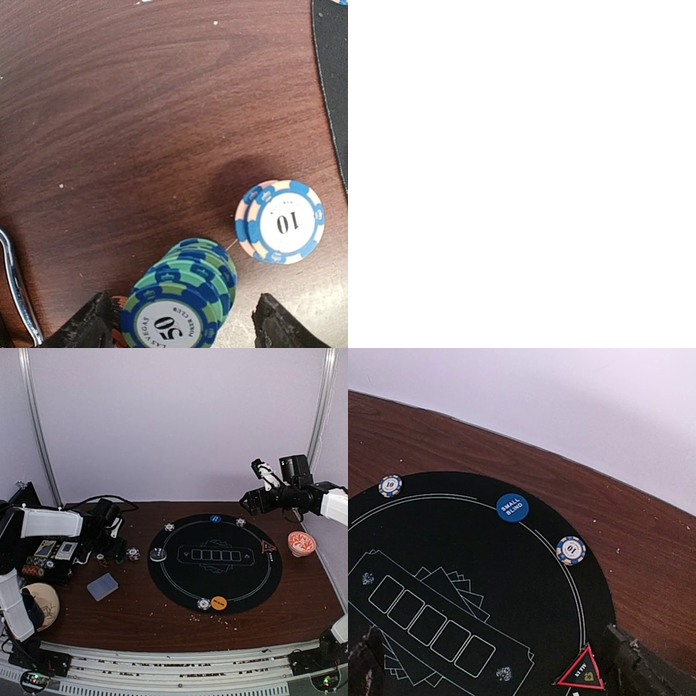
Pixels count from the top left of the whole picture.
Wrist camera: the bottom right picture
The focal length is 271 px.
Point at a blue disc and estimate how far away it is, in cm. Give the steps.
Pixel: (512, 507)
Edges: (496, 507), (529, 507)
Size in pixels = 529 - 496 = 33 px
True size ≈ 5.0 cm
Depth = focal length * true size / size in pixels = 271 * 5.0 / 33 = 41.1 cm
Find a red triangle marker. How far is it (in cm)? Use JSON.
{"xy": [582, 673], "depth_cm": 26.6}
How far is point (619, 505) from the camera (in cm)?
40.7
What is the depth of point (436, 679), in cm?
27.3
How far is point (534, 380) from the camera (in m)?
0.38
